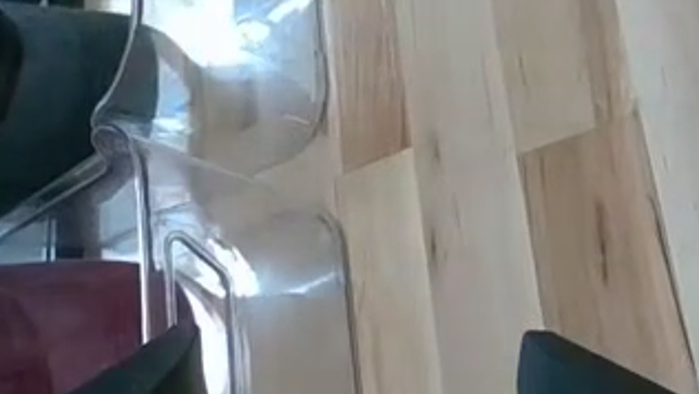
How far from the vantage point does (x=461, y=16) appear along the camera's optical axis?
11.32 inches

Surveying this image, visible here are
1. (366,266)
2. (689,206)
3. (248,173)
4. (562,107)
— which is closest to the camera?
(689,206)

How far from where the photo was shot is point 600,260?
230 millimetres

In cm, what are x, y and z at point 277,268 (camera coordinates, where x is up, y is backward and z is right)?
(-3.4, -33.2, -3.4)

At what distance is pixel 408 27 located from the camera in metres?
0.30

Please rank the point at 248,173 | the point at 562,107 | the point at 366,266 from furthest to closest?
1. the point at 248,173
2. the point at 366,266
3. the point at 562,107

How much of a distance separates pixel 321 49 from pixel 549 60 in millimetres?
120

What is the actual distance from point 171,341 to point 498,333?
0.17 meters

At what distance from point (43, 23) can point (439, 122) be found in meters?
0.21

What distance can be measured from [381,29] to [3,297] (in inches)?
8.27

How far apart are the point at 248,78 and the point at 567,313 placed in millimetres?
213

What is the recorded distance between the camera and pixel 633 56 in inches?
9.28

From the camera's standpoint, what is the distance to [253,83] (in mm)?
374

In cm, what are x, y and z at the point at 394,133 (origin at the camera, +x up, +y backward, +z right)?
(2.6, -30.0, 1.8)

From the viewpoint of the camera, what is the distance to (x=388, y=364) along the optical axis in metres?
0.28

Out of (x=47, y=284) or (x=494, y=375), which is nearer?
(x=494, y=375)

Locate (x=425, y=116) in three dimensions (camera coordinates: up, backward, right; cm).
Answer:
(3.2, -29.0, 3.0)

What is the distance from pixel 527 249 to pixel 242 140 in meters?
0.18

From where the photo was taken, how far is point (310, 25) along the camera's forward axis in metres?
0.35

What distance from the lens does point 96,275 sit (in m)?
0.34

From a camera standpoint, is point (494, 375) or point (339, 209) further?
point (339, 209)

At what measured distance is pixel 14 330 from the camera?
1.033 feet

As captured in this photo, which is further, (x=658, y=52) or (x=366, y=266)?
(x=366, y=266)
